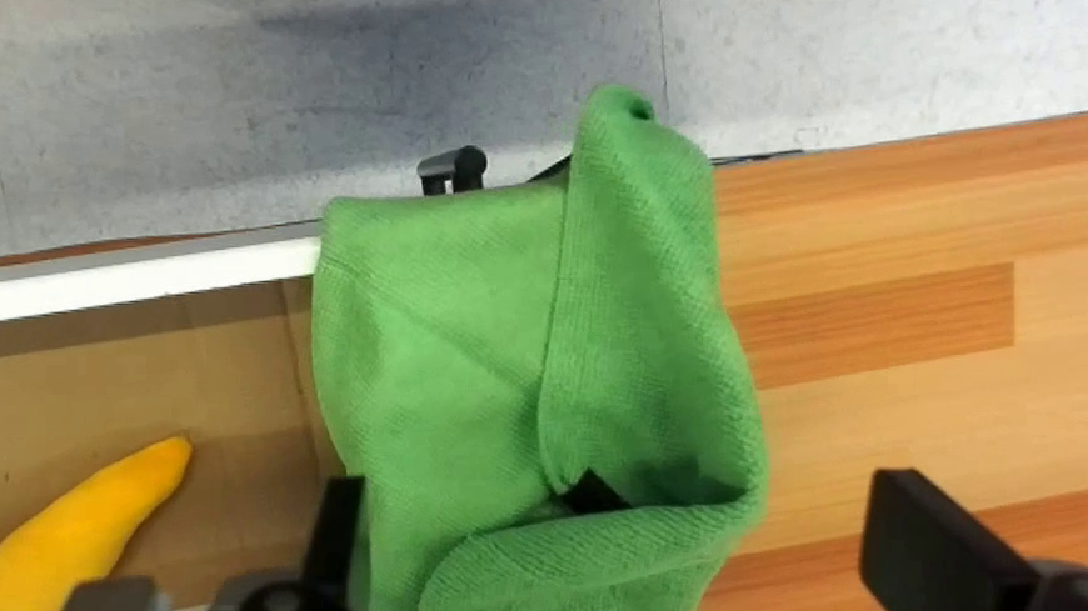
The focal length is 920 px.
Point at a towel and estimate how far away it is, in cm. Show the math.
Location: (535, 390)
Endpoints: (335, 444), (749, 375)
Span in the image = √((749 - 335)² + (444 - 375)²) = 420 px
Actual span ≈ 12.1 cm
Depth = focal length × actual span / span in the image = 920 × 12.1 / 420 = 26.5 cm
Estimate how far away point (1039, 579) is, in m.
0.125
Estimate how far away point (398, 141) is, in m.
0.817
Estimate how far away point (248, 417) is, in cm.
39.7
